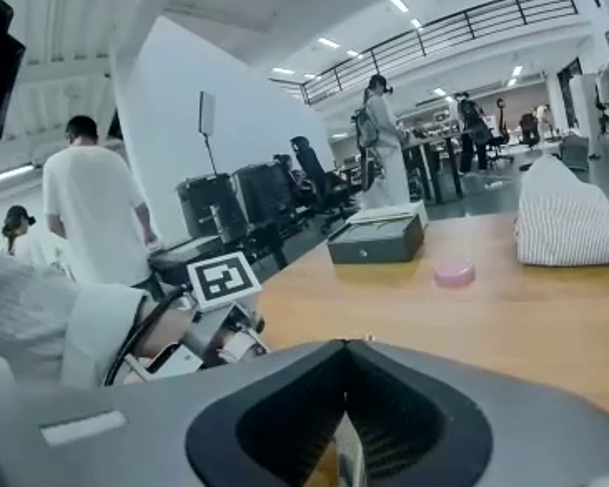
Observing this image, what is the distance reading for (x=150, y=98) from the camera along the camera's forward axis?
2.076m

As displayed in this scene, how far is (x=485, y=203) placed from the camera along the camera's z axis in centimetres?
199.3

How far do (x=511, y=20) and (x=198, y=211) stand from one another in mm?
6620

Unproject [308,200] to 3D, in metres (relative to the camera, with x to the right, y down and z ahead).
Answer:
(0.054, -0.639, 3.681)

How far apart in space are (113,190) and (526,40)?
22.396 feet

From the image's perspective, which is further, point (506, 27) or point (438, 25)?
point (438, 25)

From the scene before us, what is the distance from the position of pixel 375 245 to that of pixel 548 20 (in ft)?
21.337

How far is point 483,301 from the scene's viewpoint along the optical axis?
1.196 feet

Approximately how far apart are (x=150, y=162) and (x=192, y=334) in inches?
93.42

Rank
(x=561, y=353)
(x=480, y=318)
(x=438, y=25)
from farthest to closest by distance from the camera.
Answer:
1. (x=438, y=25)
2. (x=480, y=318)
3. (x=561, y=353)

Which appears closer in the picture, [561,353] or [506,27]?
[561,353]

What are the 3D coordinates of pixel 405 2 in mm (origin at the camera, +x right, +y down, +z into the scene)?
(2291, -6032, 4288)

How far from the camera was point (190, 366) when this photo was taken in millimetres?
251

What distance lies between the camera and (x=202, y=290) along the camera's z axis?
30.3 centimetres

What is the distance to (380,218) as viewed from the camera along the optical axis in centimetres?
73.4

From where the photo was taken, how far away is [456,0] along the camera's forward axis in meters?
3.547

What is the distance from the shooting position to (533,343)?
246mm

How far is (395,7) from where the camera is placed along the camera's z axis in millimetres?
4505

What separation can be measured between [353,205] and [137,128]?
2513 mm

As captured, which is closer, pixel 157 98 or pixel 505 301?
pixel 505 301

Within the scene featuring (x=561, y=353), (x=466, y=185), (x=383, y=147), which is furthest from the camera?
(x=466, y=185)

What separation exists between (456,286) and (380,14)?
7.621 metres

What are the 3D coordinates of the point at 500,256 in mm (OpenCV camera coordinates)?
(425, 38, 451)
